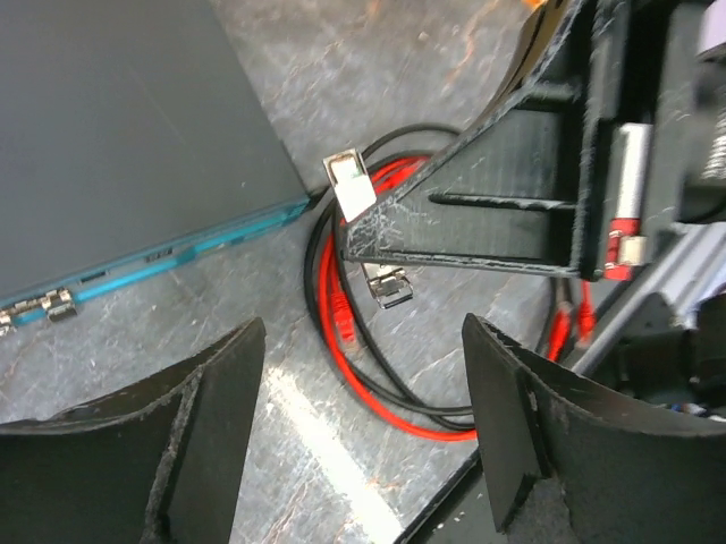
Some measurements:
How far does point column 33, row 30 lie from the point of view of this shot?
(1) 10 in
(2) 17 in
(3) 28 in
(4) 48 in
1

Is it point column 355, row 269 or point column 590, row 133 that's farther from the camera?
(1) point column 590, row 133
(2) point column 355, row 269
2

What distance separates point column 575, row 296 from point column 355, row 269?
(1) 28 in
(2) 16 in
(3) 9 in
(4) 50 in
3

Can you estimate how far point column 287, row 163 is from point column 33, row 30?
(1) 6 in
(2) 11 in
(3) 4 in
1

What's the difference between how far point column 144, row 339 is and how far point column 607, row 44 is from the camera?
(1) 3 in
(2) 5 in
2

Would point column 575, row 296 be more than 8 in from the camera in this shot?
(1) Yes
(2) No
1

